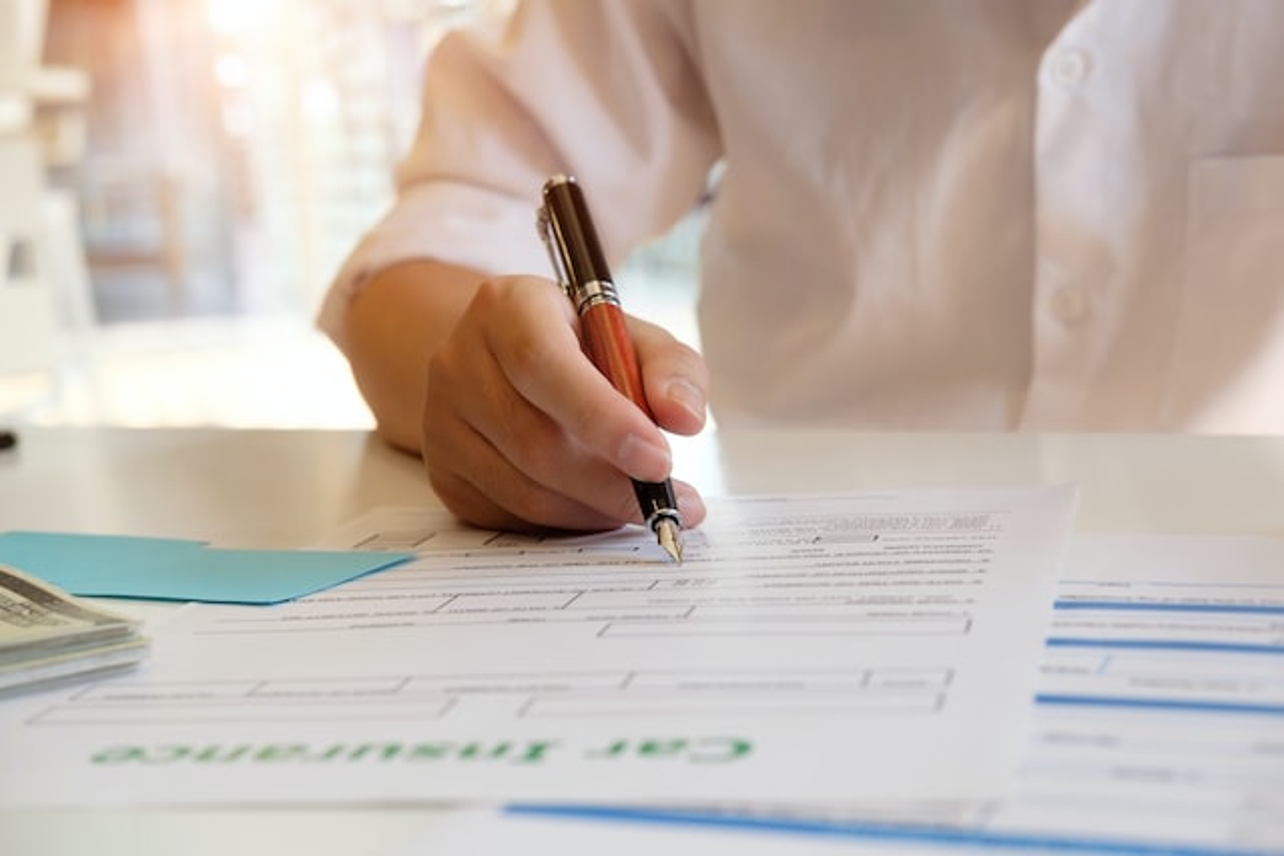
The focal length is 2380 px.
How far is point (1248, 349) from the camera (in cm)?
98.0
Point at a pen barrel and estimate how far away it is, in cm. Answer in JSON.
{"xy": [612, 349], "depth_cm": 75.4}
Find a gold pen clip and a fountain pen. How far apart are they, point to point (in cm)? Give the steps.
Gold pen clip: at (554, 247), depth ≈ 80.2 cm
Fountain pen: at (604, 331), depth ≈ 75.6 cm
Offset across the image ≈ 3.5 cm
Depth offset = 80.2 − 75.6 = 4.6 cm
Straight-line distance = √(offset across the image² + depth offset²) = √(3.5² + 4.6²) = 5.8 cm
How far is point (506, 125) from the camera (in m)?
1.103
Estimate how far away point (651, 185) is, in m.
1.144
